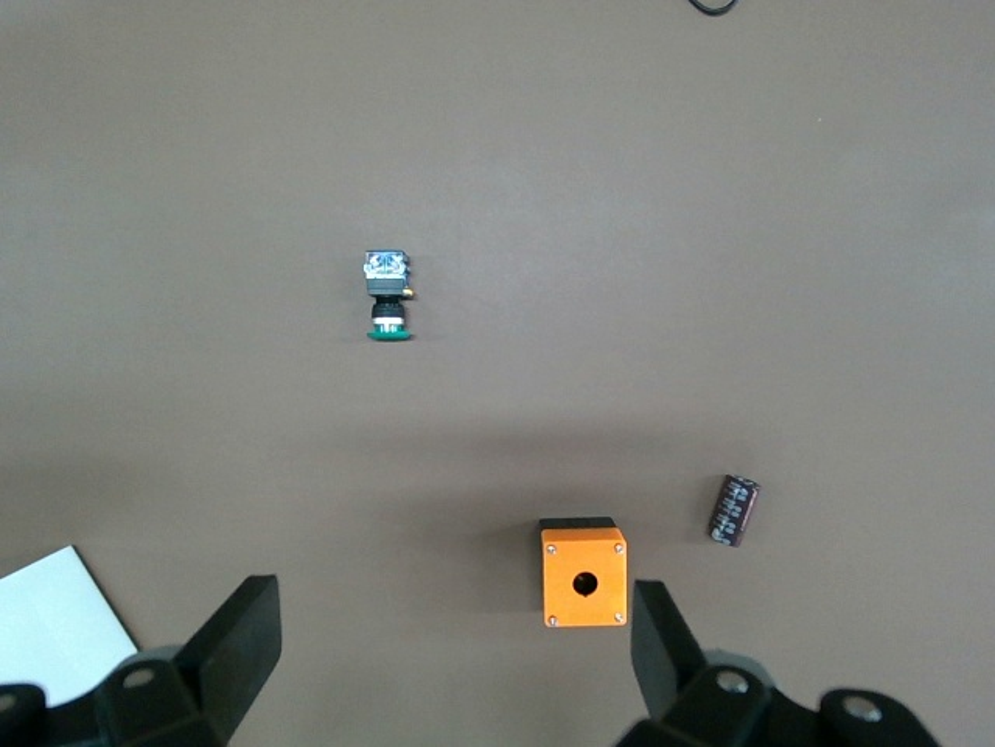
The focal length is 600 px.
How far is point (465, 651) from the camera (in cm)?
59.4
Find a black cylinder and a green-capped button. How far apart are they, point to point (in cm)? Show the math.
Black cylinder: at (734, 509), depth ≈ 55.5 cm
Green-capped button: at (387, 296), depth ≈ 54.2 cm
Gap across the image ≈ 37.3 cm
Depth gap = 55.5 - 54.2 = 1.3 cm
Distance = √(gap across the image² + depth gap²) = √(37.3² + 1.3²) = 37.3 cm
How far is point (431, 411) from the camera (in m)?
0.570
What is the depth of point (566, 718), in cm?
60.0
